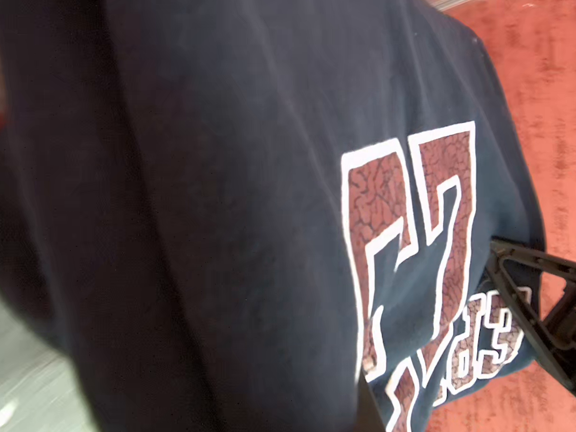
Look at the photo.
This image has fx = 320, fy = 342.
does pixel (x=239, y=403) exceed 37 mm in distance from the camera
Yes
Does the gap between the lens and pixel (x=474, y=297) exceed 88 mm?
Yes
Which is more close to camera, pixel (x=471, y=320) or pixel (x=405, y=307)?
pixel (x=405, y=307)
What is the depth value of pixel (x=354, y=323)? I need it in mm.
82
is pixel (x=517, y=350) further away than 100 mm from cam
Yes
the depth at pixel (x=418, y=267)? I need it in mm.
157
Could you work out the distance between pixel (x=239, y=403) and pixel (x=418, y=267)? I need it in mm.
113
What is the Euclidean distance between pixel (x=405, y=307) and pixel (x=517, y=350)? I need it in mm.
122
